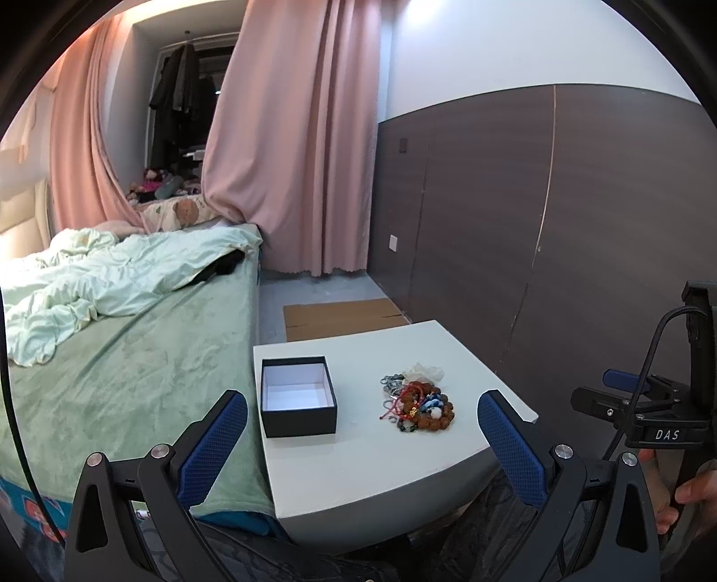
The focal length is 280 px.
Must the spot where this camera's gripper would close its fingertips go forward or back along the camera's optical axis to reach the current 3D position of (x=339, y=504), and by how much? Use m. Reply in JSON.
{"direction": "forward", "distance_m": 0.137}

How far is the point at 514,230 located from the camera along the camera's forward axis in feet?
2.539

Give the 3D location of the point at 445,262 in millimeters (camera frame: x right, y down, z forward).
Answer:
(375, -216, 1173)

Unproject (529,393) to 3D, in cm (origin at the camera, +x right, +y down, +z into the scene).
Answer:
(55.3, 27.0, 75.6)

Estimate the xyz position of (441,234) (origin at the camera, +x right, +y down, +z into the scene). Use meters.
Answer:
(0.363, -0.346, 1.180)

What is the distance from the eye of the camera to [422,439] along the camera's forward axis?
36.7 cm

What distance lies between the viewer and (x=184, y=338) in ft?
1.744

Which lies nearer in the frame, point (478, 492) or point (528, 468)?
point (528, 468)

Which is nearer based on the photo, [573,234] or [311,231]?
[573,234]

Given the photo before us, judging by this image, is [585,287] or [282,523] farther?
[585,287]

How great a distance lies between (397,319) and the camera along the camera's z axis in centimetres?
156.1

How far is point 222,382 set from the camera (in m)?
0.437

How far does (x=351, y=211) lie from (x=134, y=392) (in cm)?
170.0

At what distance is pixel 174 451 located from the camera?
0.219 feet

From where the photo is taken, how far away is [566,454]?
0.198 ft

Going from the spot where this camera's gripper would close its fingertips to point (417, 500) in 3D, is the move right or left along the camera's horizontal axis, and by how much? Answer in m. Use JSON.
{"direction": "right", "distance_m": 0.089}

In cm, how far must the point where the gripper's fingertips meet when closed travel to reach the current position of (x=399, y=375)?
37.3

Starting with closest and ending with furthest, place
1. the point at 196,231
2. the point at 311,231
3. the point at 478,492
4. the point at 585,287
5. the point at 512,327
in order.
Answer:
the point at 478,492, the point at 585,287, the point at 512,327, the point at 196,231, the point at 311,231

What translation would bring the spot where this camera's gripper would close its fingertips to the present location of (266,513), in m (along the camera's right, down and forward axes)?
(-0.116, 0.214, 0.128)

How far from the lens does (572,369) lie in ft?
1.955

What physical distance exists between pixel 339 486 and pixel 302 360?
20.8 centimetres

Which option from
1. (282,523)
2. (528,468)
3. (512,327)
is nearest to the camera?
(528,468)

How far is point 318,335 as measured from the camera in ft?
4.531

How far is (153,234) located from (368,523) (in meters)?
1.557

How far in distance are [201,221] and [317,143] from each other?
937 mm

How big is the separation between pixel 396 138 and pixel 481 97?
2.517 ft

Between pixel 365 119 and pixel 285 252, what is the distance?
1072 millimetres
